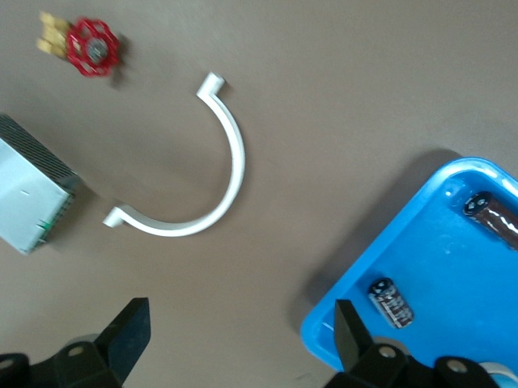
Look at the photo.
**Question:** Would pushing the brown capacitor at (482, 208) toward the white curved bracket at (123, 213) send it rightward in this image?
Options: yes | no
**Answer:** no

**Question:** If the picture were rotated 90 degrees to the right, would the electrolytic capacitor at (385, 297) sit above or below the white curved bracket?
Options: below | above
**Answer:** below

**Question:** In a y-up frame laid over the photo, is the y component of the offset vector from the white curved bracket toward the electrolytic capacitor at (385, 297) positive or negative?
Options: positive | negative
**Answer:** negative

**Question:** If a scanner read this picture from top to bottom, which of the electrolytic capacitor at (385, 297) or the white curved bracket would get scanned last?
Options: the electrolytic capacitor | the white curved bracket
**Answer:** the electrolytic capacitor

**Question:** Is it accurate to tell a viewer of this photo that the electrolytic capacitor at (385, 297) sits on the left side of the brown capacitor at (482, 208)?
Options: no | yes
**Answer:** yes

